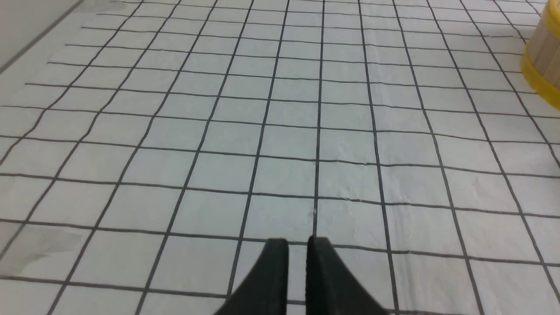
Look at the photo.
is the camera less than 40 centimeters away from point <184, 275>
Yes.

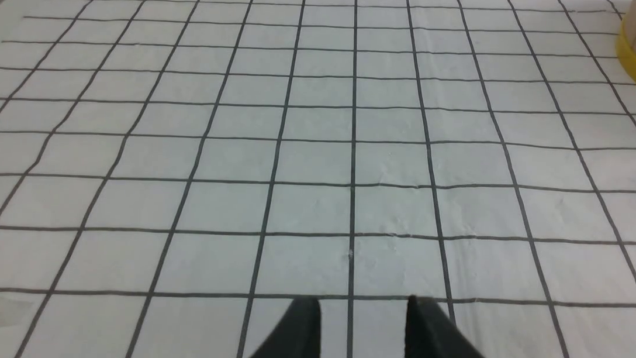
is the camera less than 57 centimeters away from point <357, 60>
Yes.

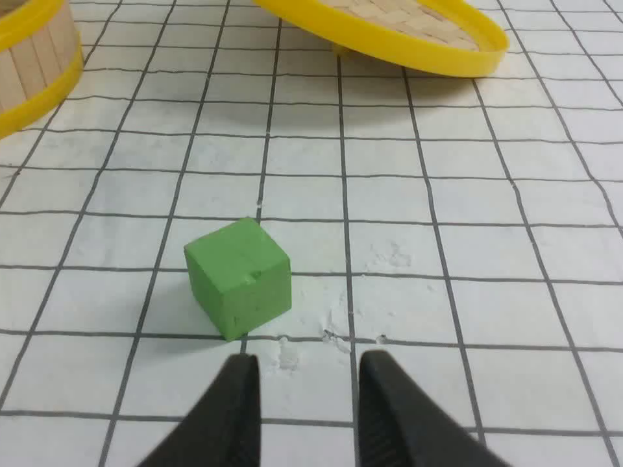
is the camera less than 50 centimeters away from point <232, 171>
Yes.

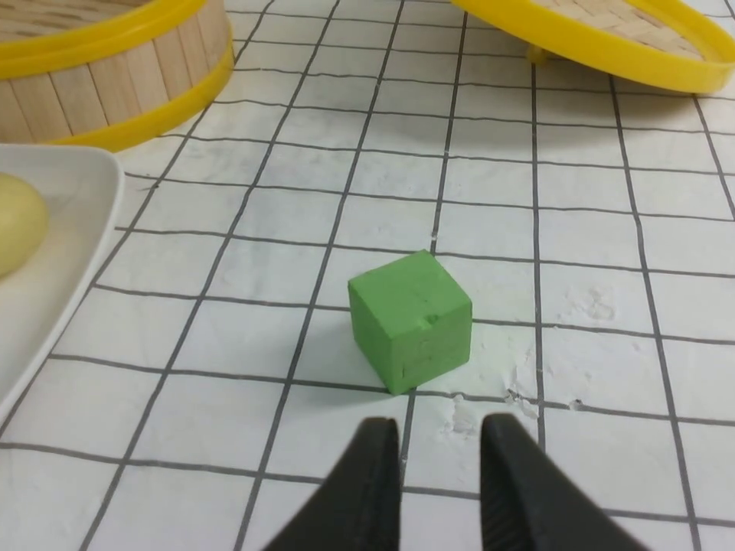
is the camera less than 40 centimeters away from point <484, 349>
Yes.

